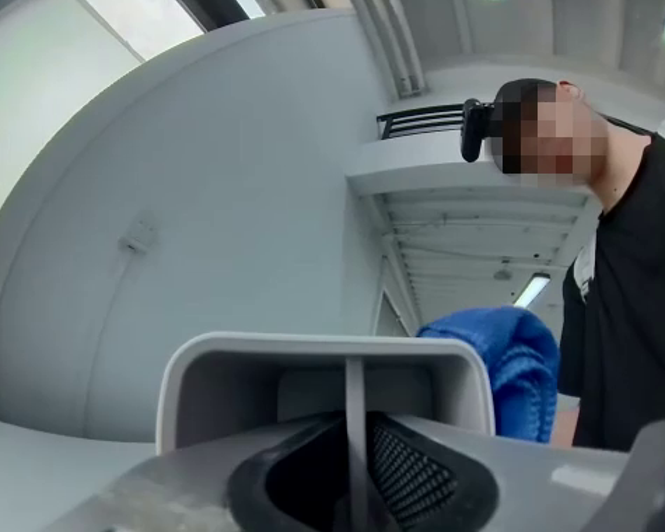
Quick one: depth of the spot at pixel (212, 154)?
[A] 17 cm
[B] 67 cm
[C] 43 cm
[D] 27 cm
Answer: B
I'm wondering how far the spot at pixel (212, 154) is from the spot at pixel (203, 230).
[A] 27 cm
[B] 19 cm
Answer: A
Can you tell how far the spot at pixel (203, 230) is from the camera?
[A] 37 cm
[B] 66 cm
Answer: B
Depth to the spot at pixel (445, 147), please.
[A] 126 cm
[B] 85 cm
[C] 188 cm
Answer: A
